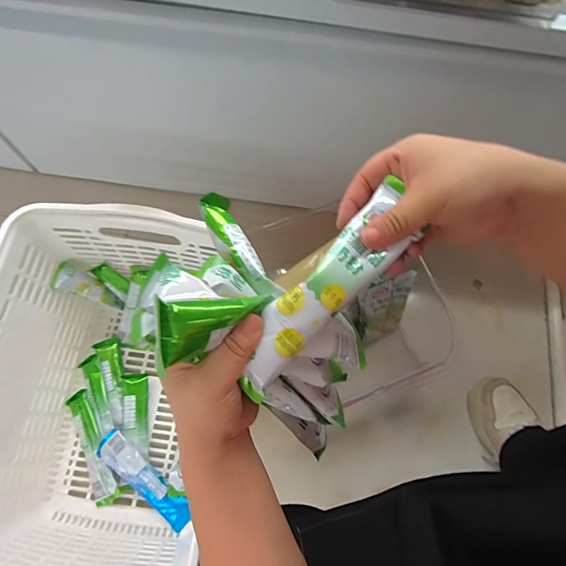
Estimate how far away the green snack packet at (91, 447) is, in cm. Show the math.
Edge pixels: (75, 393), (109, 503)
Actual size ≈ 17.4 cm
Apparent size = √((109 - 75)² + (503 - 393)²) = 115 px
Focal length ≈ 390 px
Distance = focal length × actual size / apparent size = 390 × 17.4 / 115 = 59.0 cm
